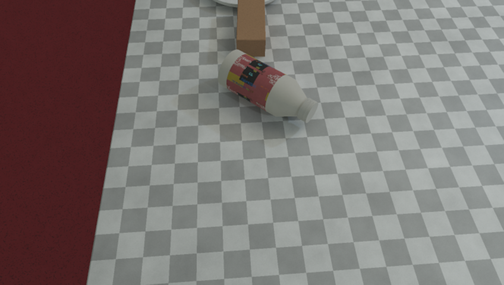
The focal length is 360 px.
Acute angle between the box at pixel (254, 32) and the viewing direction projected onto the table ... 1°
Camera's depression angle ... 56°
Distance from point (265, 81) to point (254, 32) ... 12.0 cm
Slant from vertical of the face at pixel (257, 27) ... 90°
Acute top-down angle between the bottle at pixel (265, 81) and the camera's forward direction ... 54°
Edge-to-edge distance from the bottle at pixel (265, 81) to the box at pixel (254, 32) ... 3.1 cm
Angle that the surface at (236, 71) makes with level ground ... 38°
